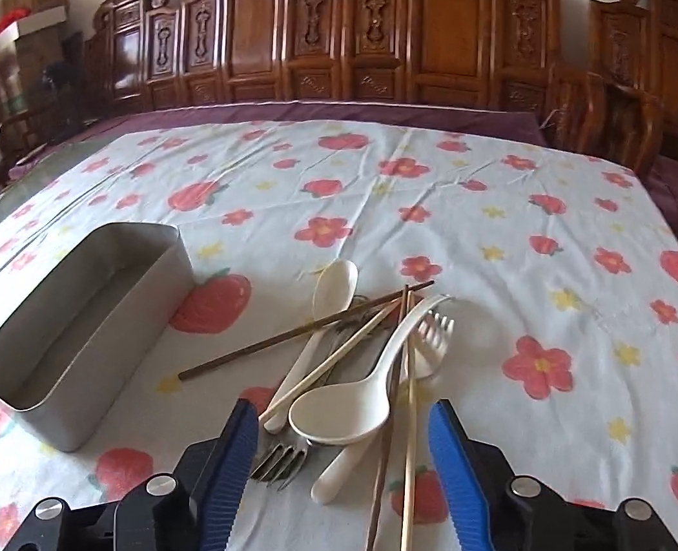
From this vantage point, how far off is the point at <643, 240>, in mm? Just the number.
373

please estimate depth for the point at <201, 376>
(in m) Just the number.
0.268

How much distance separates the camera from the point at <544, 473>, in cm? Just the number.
19.2

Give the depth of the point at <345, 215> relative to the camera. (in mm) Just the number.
425

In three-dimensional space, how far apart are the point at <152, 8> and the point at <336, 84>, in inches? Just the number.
38.5

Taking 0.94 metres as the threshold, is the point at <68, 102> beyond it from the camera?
Yes.

